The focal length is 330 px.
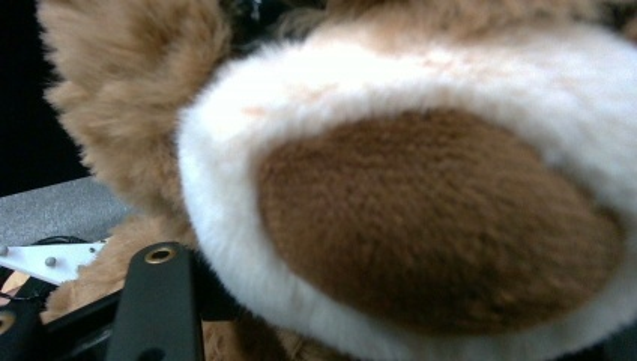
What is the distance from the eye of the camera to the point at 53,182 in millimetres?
1144

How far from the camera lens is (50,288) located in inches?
10.33

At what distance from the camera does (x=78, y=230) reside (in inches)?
46.20

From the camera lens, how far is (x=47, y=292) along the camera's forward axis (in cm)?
26.1

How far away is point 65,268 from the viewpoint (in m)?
0.245

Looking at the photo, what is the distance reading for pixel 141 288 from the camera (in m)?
0.070

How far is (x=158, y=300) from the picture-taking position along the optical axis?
67 mm

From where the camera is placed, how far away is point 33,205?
3.940ft
